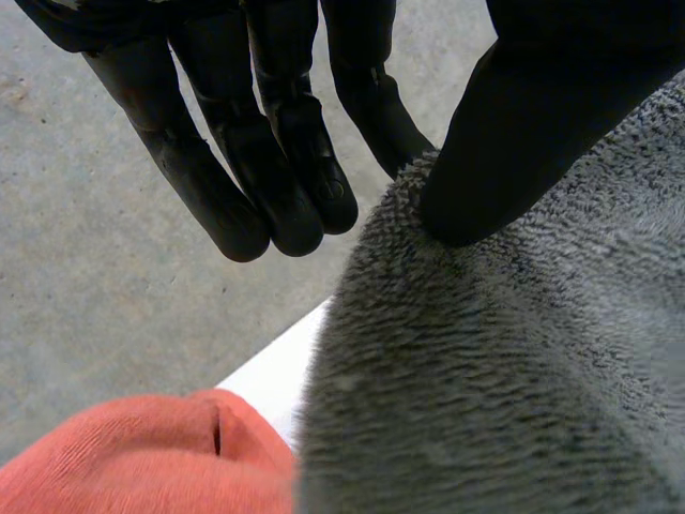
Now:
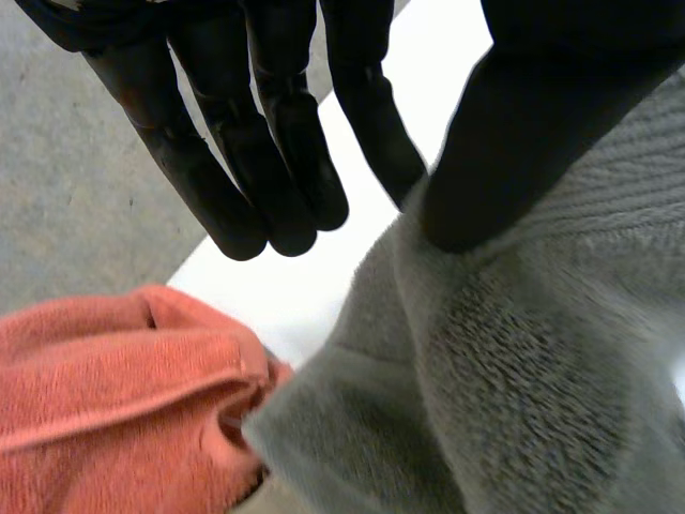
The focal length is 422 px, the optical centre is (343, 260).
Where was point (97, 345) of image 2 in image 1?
[169, 473]
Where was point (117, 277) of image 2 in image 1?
[192, 356]
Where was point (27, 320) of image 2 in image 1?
[113, 421]
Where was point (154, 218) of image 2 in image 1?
[240, 308]
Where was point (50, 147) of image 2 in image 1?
[171, 230]
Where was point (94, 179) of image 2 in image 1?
[199, 263]
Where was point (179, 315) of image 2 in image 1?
[245, 432]
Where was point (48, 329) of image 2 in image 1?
[128, 435]
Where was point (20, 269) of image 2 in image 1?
[114, 331]
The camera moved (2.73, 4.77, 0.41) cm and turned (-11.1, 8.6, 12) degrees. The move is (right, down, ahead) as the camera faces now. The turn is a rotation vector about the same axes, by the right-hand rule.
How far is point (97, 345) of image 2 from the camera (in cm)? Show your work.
Match in image 1: (169, 473)
Lens distortion: small
Without the rotation = (169, 473) rotated by (11.1, -8.6, -12) degrees = (149, 425)
Parallax in y = 425 − 345 = 80 px
Pixels from centre = 425 − 260 = 165 px
Depth = (focal length × move down − pixels from centre × move ahead) ÷ parallax = (422 × 4.77 − 165 × 0.41) ÷ 80 = (2012.94 − 67.65) ÷ 80 = 1945.29 ÷ 80 = 24.3 cm
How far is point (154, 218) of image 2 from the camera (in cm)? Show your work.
Match in image 1: (240, 308)
Lens distortion: small
Without the rotation = (240, 308) rotated by (11.1, -8.6, -12) degrees = (176, 255)
Parallax in y = 255 − 218 = 37 px
Pixels from centre = 255 − 260 = -5 px
Depth = (focal length × move down − pixels from centre × move ahead) ÷ parallax = (422 × 4.77 − (-5) × 0.41) ÷ 37 = (2012.94 − (-2.05)) ÷ 37 = 2014.99 ÷ 37 = 54.5 cm
